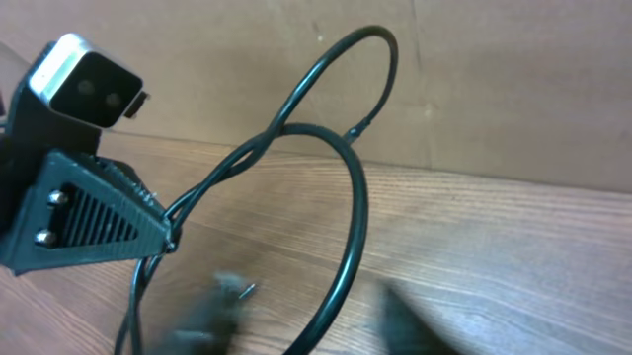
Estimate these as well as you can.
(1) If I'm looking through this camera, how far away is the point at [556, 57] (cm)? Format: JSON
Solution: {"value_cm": 25.7}
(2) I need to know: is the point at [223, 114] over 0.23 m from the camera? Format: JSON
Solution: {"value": true}
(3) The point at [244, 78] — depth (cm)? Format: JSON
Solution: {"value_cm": 43.7}
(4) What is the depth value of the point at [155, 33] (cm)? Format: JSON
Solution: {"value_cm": 42.4}
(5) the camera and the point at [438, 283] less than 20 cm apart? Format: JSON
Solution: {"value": false}
